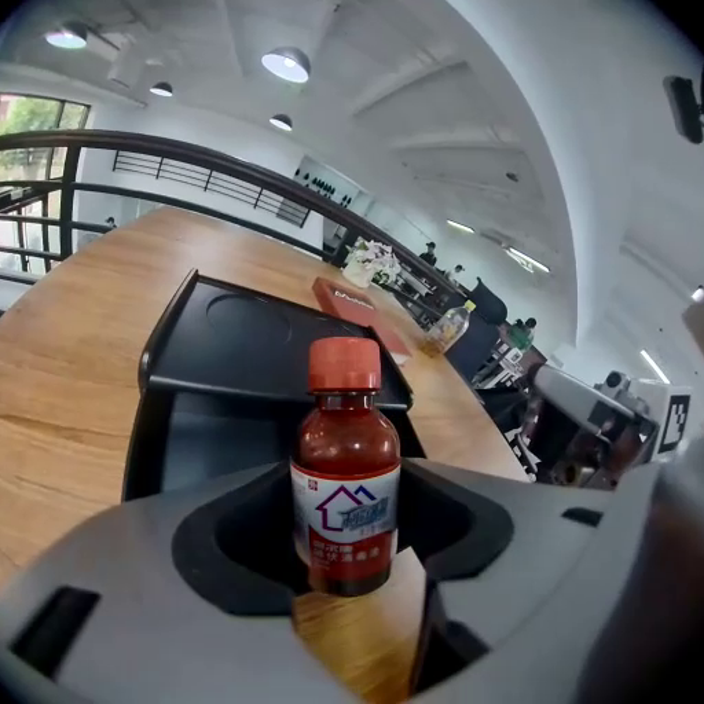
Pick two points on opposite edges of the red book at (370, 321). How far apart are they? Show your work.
True size ≈ 27.4 cm
Edges: (315, 282), (409, 349)
Size in the image = √((409 - 315)² + (349 - 282)²) = 115 px
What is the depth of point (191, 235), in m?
0.40
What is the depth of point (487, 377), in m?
2.69
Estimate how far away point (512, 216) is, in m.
3.33
